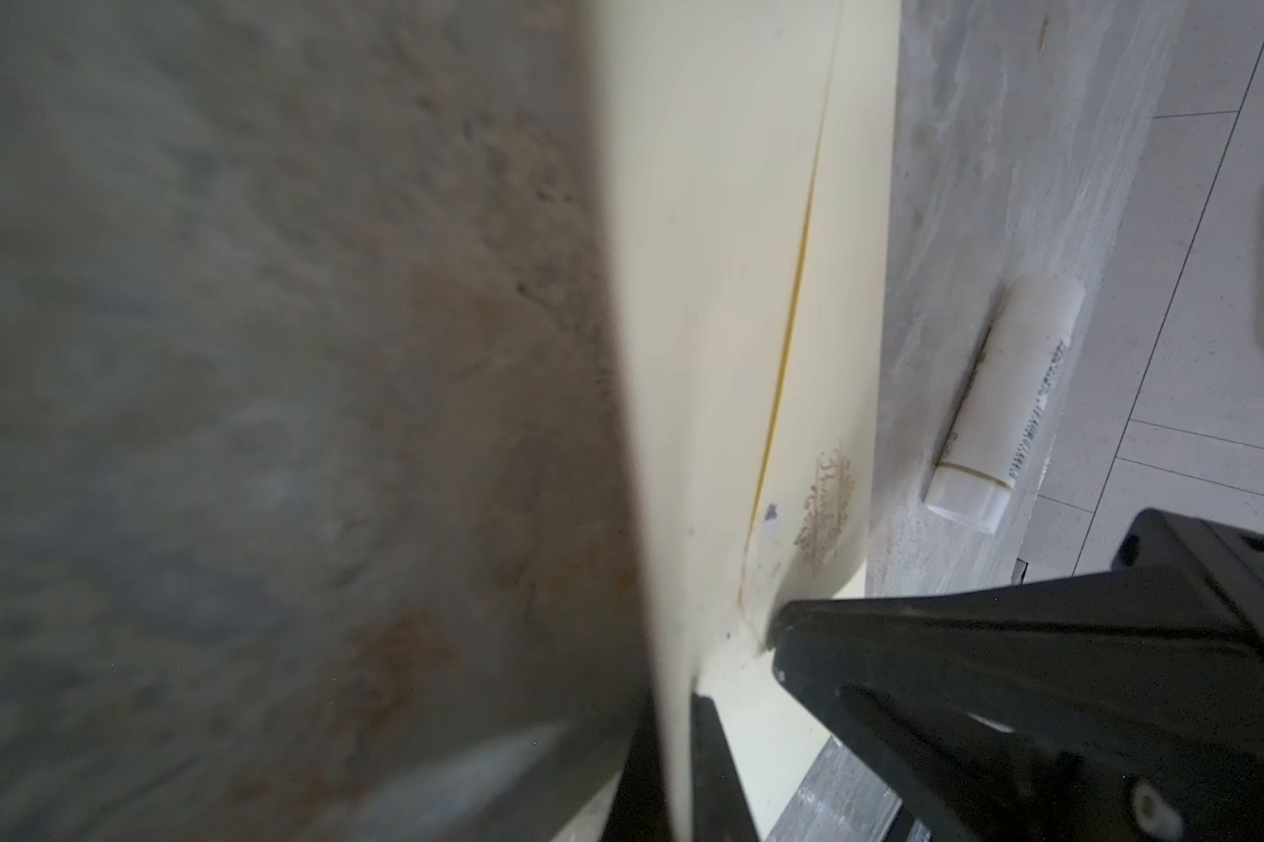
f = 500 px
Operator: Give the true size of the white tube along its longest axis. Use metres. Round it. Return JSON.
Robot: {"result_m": 0.10}
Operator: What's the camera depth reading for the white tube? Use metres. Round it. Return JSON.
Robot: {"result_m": 0.19}
